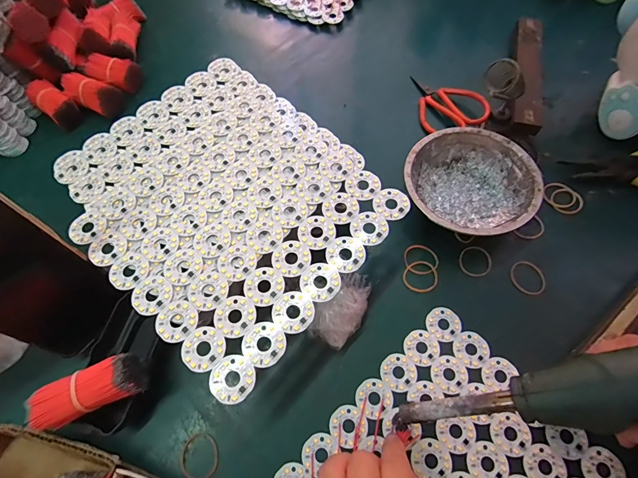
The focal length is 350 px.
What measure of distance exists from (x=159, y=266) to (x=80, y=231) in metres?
0.082

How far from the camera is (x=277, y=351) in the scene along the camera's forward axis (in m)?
0.247

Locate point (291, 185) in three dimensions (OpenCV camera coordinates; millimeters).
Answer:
(-25, -48, 312)

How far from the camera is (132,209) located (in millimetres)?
307

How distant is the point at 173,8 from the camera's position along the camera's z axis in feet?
1.805

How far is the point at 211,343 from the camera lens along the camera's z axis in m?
0.252

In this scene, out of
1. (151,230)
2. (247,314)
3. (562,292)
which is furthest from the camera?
(562,292)

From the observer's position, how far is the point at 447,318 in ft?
1.057

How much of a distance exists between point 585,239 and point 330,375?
0.953 ft

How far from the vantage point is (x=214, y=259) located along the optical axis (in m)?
0.282

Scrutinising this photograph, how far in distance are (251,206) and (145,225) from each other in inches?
3.59

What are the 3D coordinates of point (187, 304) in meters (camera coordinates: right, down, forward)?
(-0.100, 0.050, 0.266)

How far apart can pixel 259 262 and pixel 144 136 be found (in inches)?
7.38

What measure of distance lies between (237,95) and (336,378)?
29.8 centimetres

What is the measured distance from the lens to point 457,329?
1.041ft

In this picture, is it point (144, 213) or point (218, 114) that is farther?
point (218, 114)

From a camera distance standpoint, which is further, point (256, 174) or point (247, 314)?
point (256, 174)

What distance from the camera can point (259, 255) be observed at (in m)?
0.282

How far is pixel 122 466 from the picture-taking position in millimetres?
269

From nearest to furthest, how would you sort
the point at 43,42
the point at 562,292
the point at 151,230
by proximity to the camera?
the point at 151,230
the point at 562,292
the point at 43,42

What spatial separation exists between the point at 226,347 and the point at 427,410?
0.497 feet

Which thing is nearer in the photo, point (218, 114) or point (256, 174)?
point (256, 174)

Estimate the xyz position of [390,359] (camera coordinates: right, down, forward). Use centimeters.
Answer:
(6.3, 10.7, 30.9)
